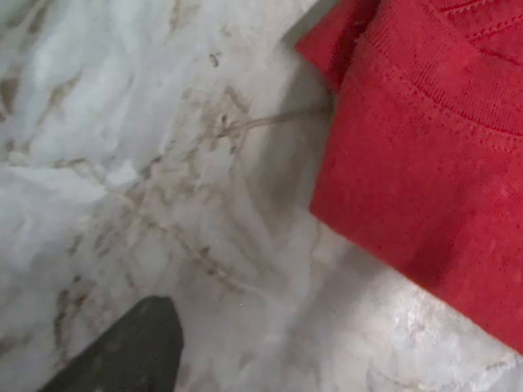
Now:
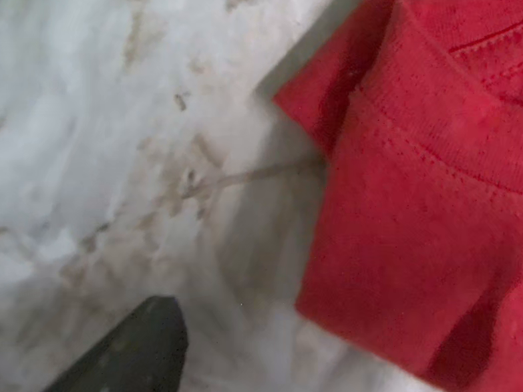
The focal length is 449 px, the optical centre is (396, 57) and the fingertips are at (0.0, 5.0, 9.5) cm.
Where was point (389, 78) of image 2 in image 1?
[386, 26]
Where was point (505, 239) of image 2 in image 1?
[485, 168]
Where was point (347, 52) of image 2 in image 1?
[353, 11]
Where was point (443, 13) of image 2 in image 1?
out of view
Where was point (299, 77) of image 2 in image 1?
[312, 33]
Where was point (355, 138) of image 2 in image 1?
[359, 72]
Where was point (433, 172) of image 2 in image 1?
[423, 106]
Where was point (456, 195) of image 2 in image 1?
[442, 126]
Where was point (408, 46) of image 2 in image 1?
[403, 2]
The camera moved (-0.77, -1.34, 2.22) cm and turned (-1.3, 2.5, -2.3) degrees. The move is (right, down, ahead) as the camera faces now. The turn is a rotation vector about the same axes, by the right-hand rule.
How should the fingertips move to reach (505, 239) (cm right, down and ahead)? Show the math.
Same point in image 1: (485, 168)
Lens distortion: small
With the camera's turn undone = (485, 168) rotated by (1.3, -2.5, 2.3) degrees = (460, 160)
Disparity in y = 160 - 239 = -79 px
Pixels from centre = 160 - 57 = 103 px
Depth = (focal length * move down - pixels from centre * move ahead) / disparity = (449 * (-1.34) - 103 * 2.22) / (-79) = (-601.66 - 228.66) / (-79) = -830.32 / (-79) = 10.5 cm
Right of the camera ~ 2.6 cm
Down from the camera ~ 4.0 cm
Offset = (right, down, depth) - fingertips = (2.6, 4.0, 10.5) - (0.0, 5.0, 9.5) = (2.6, -1.0, 1.0) cm
Between the fingers? maybe
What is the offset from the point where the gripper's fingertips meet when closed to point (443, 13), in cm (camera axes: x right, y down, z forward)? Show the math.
Same point in image 1: out of view, so can't triangulate
Depth by eye ~ 10.9 cm
Right of the camera = (x - centre x) * depth / focal length = (443 - 396) * 10.9 / 449 = 1.1 cm
Down from the camera = (y - centre y) * depth / focal length = (13 - 57) * 10.9 / 449 = -1.1 cm
Offset = (right, down, depth) - fingertips = (1.1, -1.1, 10.9) - (0.0, 5.0, 9.5) = (1.1, -6.1, 1.4) cm
Between the fingers? no
